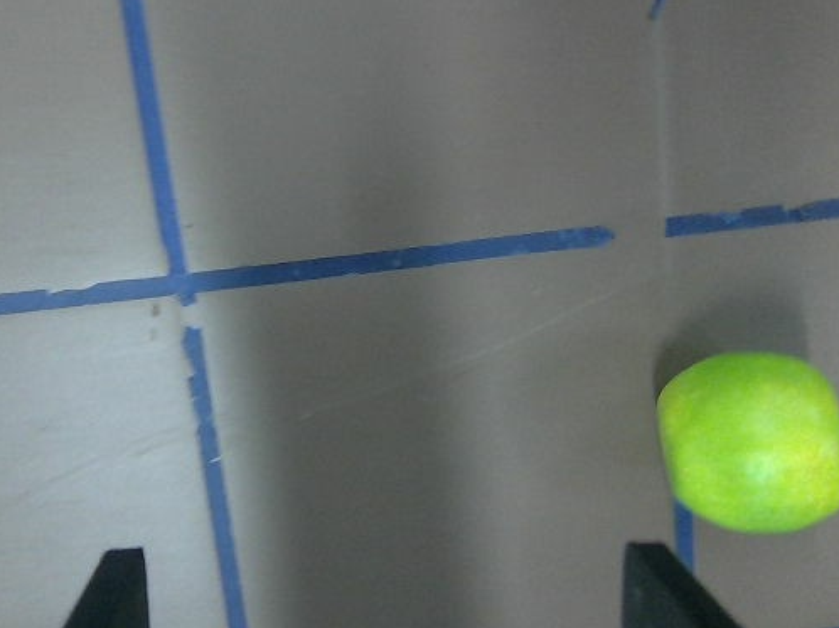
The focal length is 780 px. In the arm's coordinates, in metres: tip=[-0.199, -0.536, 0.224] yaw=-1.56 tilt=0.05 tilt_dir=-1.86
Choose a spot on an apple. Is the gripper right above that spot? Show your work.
Apple: pixel (750, 421)
Where the gripper would land: (325, 341)
Gap right in the picture: about 0.180 m
Gap up in the picture: about -0.029 m
Picture right, in the arm's axes = (cos(yaw), sin(yaw)) = (cos(-1.56), sin(-1.56)) = (0.011, -1.000)
Picture up, in the arm's axes = (-sin(yaw), cos(yaw)) = (1.000, 0.011)
Move = gap right * picture right + gap up * picture up = 0.180 * (0.011, -1.000) + (-0.029) * (1.000, 0.011) = (-0.027, -0.180) m
New position = tip + move = (-0.199, -0.536) + (-0.027, -0.180) = (-0.226, -0.716) m
Length of the move = sqrt((-0.027)^2 + (-0.180)^2) = 0.182 m
Lined up (within 0.02 m)? 0.182 >= 0.02, so no
